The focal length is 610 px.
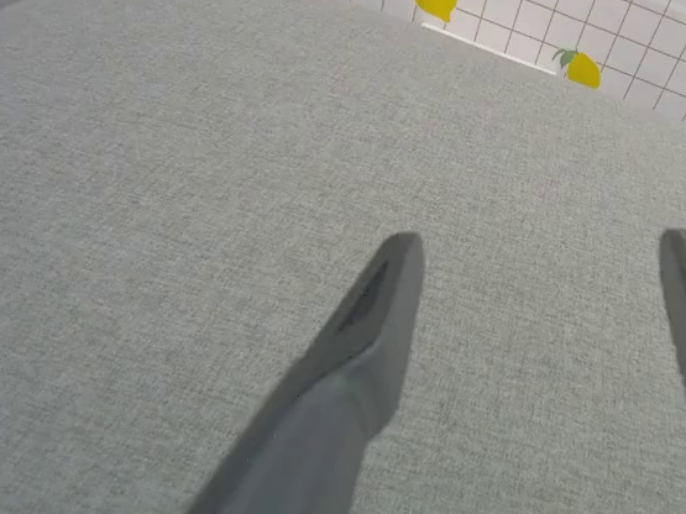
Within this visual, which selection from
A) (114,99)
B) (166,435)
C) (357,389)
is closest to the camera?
(357,389)

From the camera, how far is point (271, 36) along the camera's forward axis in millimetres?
350

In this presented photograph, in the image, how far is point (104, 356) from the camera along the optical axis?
19.9 cm

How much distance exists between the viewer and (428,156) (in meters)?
0.278

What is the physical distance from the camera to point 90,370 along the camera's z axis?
195mm

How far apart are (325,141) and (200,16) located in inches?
5.34

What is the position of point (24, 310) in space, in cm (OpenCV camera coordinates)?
(-9.1, 1.5, 20.8)

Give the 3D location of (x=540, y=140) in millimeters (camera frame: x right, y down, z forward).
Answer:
(102, -62, 303)

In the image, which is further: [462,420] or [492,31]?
[492,31]

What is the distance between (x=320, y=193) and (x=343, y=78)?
96mm

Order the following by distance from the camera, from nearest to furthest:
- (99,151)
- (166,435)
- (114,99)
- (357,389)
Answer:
(357,389)
(166,435)
(99,151)
(114,99)

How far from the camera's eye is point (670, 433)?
7.30 inches

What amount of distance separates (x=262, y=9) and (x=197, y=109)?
12.5cm

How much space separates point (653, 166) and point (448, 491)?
22.2 centimetres

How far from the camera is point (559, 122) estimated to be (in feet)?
1.064

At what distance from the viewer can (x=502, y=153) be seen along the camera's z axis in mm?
287

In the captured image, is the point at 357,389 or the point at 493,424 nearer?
the point at 357,389

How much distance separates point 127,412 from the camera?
187 millimetres

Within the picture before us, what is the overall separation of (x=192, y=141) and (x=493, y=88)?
0.570ft

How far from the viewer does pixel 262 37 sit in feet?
1.144

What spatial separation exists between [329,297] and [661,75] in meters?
0.783

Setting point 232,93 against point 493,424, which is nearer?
point 493,424

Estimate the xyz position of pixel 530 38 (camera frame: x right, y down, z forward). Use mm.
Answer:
(266, -322, 833)
